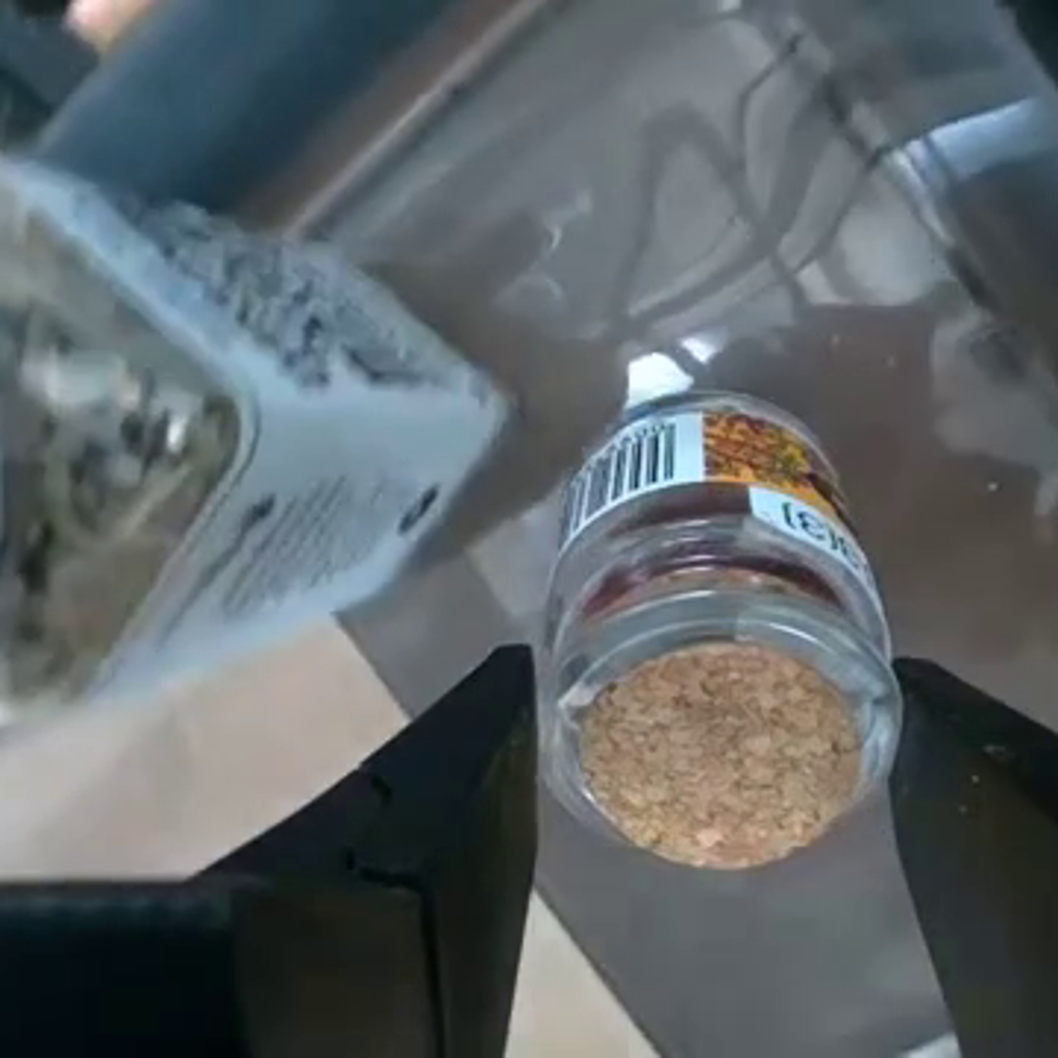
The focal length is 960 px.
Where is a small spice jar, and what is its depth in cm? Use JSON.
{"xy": [715, 662], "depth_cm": 9.2}
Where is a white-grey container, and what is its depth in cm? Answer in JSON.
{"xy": [74, 442], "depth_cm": 7.4}
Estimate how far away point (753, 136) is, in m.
0.148
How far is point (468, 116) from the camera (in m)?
0.157
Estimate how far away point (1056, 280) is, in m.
0.139
